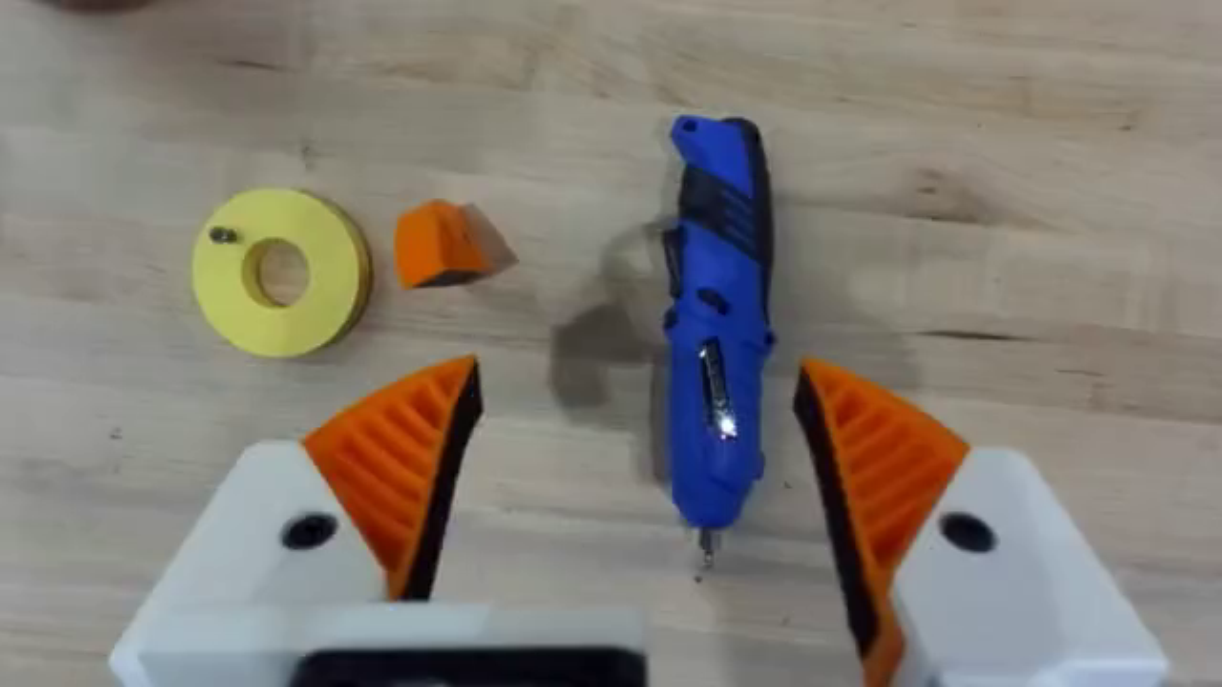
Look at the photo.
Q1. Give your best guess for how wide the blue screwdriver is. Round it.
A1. ~0.05 meters

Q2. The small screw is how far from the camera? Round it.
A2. ~0.36 meters

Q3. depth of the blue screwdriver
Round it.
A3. ~0.34 meters

